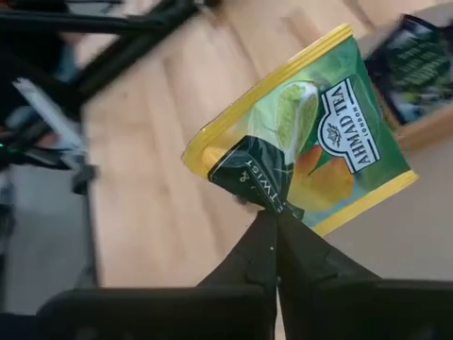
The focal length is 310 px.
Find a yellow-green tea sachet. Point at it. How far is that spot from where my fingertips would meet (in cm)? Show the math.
Where the fingertips would meet: at (274, 224), depth ≈ 10.9 cm
Yellow-green tea sachet: at (309, 127), depth ≈ 10.9 cm
Ahead = object depth − fingertip depth = 10.9 − 10.9 = 0.0 cm
Right of the fingertips ≈ 1.2 cm
Down from the fingertips ≈ -3.4 cm
Straight-line distance = √(ahead² + right² + down²) = √(0.0² + 1.2² + (-3.4)²) = 3.6 cm
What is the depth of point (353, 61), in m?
0.106
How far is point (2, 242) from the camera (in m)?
2.040
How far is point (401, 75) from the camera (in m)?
0.260
